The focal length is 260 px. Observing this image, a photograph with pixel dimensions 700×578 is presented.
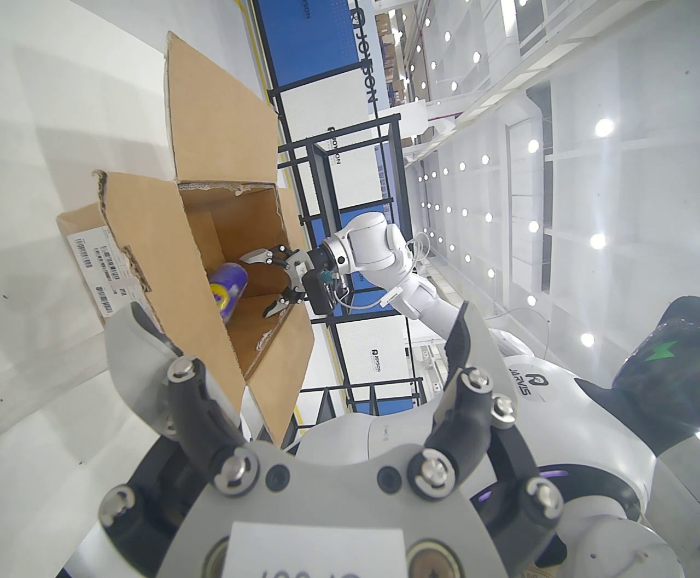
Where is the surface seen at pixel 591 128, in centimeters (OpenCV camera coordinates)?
(367.3, -235.7, 340.2)

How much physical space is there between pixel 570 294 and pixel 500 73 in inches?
145.71

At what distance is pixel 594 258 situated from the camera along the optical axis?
384.7 centimetres

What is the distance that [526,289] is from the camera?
4.801 metres

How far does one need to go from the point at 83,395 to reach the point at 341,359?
12.324 feet

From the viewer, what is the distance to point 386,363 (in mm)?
3789

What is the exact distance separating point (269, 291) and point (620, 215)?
16.826 ft

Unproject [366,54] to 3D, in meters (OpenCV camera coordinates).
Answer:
(0.340, -2.526, 2.640)

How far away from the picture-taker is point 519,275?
15.898 feet

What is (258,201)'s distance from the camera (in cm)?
51.8

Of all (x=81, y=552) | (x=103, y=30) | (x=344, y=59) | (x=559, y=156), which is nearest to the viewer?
(x=81, y=552)

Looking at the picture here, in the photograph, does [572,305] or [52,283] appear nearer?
[52,283]

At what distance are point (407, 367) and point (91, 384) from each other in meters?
3.837

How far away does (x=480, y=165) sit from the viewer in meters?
5.128

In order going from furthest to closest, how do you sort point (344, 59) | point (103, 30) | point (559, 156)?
1. point (559, 156)
2. point (344, 59)
3. point (103, 30)

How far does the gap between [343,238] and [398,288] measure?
158 millimetres

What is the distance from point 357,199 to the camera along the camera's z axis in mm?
3191

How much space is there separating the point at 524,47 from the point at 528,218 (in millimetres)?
2538

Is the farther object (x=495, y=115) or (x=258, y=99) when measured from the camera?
(x=495, y=115)

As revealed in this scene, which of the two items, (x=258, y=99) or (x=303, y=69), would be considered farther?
(x=303, y=69)

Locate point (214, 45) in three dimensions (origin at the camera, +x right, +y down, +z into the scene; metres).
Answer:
(-0.927, -1.909, 1.881)

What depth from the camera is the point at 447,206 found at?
613.7 centimetres

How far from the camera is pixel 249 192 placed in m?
0.512
